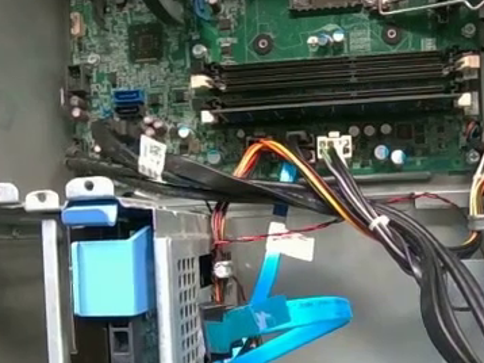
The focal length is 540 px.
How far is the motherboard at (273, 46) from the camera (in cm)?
32.1
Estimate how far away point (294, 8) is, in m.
0.311
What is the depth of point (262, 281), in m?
0.268
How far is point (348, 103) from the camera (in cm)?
28.2
